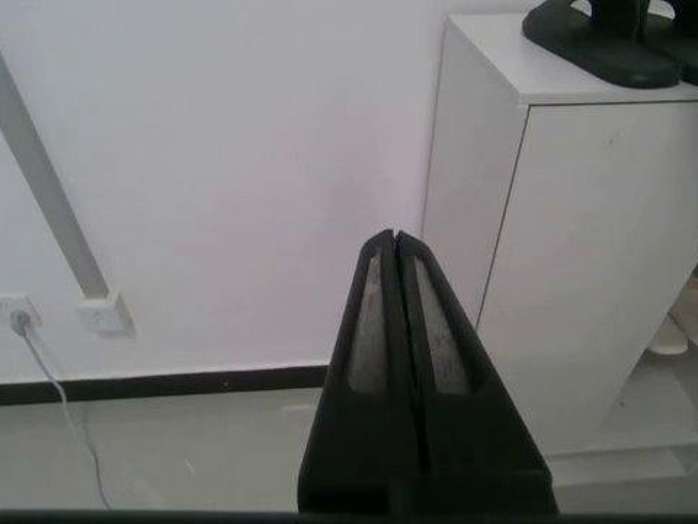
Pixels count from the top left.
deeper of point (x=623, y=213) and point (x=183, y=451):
Point (x=183, y=451)
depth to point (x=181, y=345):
1020 mm
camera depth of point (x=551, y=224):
513 mm
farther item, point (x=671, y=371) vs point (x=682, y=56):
Point (x=671, y=371)
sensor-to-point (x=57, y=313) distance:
929 mm
